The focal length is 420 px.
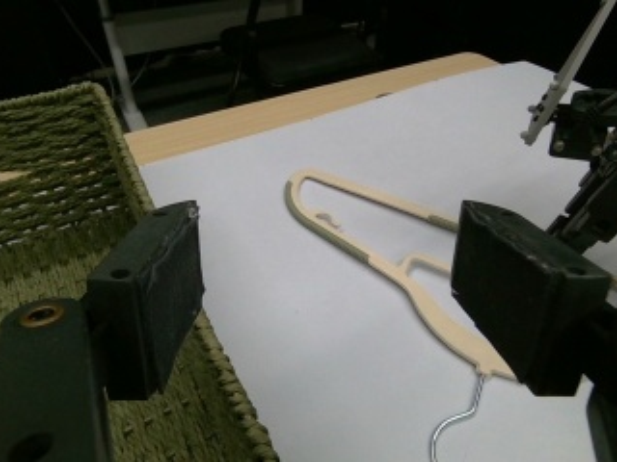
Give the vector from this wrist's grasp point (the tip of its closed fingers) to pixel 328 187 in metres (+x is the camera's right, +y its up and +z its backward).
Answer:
(0.016, 0.037, -0.296)

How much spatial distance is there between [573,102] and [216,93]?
73.79 inches

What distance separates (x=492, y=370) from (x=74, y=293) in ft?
0.97

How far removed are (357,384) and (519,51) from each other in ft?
3.04

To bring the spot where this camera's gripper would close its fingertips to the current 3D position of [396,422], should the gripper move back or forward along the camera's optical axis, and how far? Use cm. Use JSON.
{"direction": "forward", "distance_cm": 14.2}

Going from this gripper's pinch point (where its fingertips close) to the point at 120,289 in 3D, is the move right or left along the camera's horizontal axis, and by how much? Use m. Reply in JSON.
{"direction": "left", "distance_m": 0.034}

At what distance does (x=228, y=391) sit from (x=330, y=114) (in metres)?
0.42

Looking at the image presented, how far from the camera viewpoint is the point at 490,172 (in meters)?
0.43

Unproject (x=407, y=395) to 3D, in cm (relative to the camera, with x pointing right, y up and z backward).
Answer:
(6.2, -10.3, -26.2)

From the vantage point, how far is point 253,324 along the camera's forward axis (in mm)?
291

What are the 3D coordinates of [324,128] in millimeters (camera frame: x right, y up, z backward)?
(19, 118, -481)

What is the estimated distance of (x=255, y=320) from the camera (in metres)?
0.29

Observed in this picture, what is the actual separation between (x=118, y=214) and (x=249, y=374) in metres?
0.19

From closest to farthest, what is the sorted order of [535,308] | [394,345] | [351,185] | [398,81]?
[535,308], [394,345], [351,185], [398,81]

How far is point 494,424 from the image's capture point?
0.829ft

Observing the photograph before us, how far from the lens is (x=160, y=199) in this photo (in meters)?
0.38

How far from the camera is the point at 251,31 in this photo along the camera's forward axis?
1114 mm

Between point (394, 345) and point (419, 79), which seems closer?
point (394, 345)

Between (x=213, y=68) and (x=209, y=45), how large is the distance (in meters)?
0.13

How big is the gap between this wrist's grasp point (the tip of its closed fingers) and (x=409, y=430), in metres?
0.19

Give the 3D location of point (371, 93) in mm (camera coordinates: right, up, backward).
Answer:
(88, 194, -589)

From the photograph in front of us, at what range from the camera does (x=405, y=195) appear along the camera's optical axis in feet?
1.32

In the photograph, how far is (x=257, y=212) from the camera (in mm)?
374

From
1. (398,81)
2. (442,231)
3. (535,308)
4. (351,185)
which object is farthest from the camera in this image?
(398,81)

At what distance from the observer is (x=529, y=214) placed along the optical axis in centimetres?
39.1

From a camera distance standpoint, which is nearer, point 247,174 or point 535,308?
point 535,308

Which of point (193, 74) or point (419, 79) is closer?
point (419, 79)
